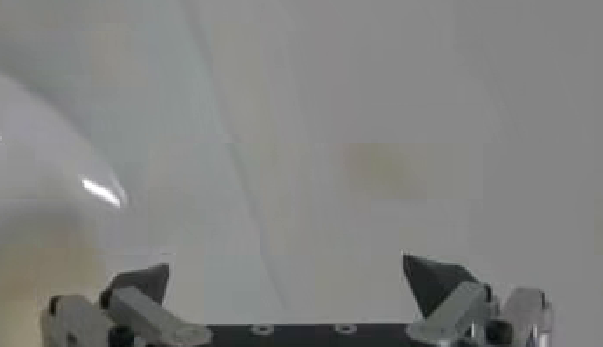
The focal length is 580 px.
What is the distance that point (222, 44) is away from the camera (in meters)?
0.60

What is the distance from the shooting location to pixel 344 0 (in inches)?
21.94

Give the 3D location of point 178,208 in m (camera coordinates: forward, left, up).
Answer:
(0.517, 0.112, -0.031)

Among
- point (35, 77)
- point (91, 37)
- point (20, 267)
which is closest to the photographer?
point (20, 267)

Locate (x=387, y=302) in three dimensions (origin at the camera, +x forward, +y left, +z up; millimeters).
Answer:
(583, -84, -127)

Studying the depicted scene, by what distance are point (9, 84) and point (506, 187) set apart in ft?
1.39

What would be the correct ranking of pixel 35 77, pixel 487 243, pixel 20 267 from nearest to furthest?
pixel 20 267, pixel 35 77, pixel 487 243

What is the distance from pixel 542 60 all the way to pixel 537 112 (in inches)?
1.79

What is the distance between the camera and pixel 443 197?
0.55m

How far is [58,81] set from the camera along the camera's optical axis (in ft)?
1.43

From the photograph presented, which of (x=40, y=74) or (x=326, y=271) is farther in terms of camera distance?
(x=326, y=271)

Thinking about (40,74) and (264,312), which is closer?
(40,74)

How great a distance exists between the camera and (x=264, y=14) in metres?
0.59

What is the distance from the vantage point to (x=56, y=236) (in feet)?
1.23

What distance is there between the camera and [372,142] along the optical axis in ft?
1.86

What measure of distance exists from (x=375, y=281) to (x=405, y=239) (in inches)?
2.09

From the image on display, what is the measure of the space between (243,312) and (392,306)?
149mm

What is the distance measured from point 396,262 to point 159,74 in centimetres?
29.9

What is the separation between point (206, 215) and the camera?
21.76 inches

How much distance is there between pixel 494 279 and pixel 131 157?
0.35 m

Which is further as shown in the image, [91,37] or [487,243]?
[487,243]

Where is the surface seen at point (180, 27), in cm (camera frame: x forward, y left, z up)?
(61.5, 13.4, 16.1)

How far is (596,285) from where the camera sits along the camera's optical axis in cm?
51.9
